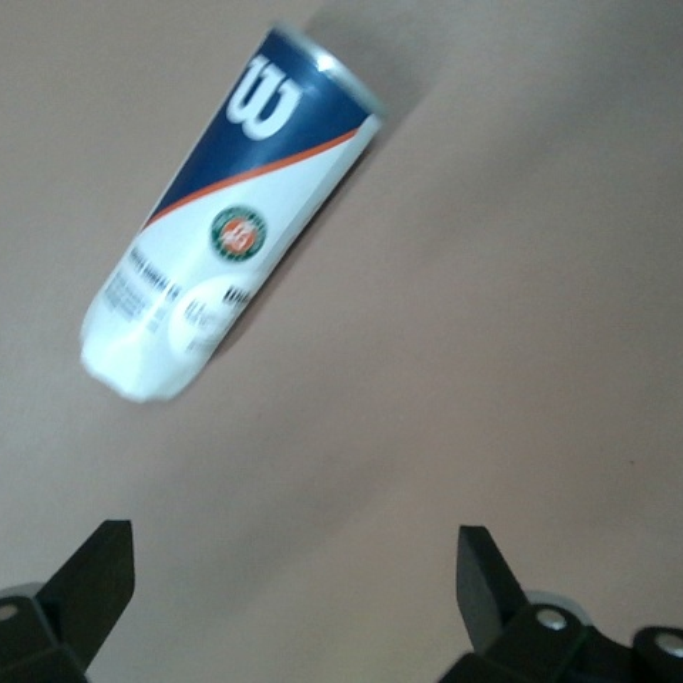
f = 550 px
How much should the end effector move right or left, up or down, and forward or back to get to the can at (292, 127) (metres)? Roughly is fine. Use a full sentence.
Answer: In the tool frame, the can at (292, 127) is offset from the fingertips by 0.01 m to the left, 0.16 m up and 0.11 m forward.
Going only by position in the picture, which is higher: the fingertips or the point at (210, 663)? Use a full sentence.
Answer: In the picture, the fingertips appear higher than the point at (210, 663).
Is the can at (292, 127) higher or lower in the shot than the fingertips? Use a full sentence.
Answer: The can at (292, 127) is higher in the shot.
